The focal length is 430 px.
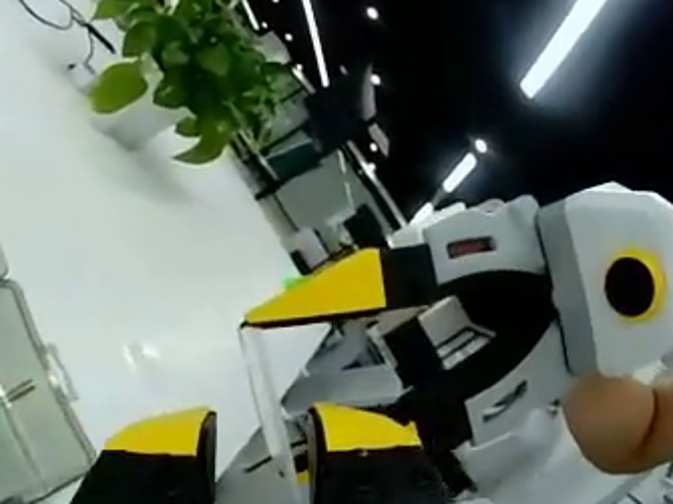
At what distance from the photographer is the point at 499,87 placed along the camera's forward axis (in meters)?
3.449

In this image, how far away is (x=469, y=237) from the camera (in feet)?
0.524

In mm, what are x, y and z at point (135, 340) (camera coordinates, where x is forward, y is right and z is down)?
(357, -184, 86)

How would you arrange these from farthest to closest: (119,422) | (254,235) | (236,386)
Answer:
(254,235)
(236,386)
(119,422)

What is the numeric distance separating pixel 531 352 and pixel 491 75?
12.795 feet

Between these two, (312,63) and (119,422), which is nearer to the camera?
(119,422)

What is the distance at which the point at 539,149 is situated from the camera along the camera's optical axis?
3.481m

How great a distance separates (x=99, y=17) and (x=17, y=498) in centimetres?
59.7

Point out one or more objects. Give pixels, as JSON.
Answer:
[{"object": "thin clear divider sheet", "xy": [268, 390]}]

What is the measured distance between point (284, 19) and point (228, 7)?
5.268 m

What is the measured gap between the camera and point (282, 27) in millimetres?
5135

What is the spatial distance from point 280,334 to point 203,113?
505 millimetres

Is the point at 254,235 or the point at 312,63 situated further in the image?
the point at 312,63

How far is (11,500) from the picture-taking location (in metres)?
0.110

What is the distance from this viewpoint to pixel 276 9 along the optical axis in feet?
16.298

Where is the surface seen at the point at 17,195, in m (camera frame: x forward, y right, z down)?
(0.280, -0.267, -0.044)

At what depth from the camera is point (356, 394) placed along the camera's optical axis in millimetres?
1341

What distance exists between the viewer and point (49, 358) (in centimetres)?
18.3
